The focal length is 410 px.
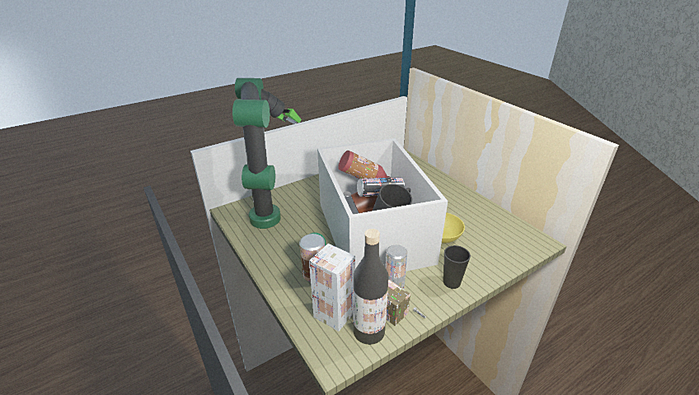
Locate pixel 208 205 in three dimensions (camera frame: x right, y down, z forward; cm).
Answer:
(-47.8, 2.6, 139.0)

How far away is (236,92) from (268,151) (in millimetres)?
263

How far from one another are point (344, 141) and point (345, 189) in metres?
0.27

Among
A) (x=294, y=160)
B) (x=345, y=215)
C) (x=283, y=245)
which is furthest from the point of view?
(x=294, y=160)

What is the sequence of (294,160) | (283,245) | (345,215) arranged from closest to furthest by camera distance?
(345,215)
(283,245)
(294,160)

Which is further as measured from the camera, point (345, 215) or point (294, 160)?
point (294, 160)

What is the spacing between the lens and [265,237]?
1.28 meters

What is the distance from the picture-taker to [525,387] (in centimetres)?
184.9

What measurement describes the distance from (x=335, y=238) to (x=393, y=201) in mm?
208

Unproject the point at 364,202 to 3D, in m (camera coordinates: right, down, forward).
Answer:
(0.046, 0.014, 1.241)

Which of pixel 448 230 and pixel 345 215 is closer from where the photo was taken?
pixel 345 215

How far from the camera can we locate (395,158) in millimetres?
1345

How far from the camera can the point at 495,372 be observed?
176.6cm

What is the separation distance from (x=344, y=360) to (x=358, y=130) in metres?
0.93

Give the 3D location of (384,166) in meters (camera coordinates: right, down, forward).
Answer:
(0.118, -0.104, 1.388)

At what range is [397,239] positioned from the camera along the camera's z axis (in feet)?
3.52

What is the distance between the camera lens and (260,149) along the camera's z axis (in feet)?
3.90

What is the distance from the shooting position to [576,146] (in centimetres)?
114.3

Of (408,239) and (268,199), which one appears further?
(268,199)

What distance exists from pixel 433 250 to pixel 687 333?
6.033 ft

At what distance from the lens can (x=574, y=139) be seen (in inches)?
44.89

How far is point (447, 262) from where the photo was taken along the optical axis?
3.446 ft

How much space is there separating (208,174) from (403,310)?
766 millimetres
